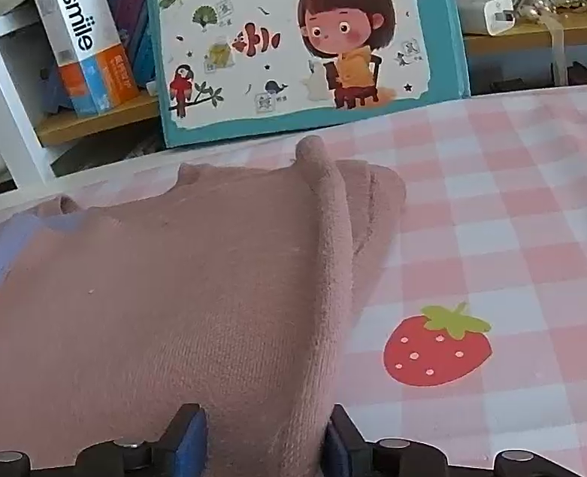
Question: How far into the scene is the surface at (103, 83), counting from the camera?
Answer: About 49.9 centimetres.

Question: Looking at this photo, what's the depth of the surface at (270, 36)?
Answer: About 41.5 centimetres.

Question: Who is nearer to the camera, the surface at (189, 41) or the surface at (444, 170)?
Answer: The surface at (444, 170).

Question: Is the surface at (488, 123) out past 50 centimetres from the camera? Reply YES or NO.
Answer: NO.

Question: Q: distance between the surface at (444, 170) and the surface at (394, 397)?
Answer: About 16.5 centimetres.

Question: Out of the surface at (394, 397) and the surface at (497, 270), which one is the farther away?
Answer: The surface at (497, 270).

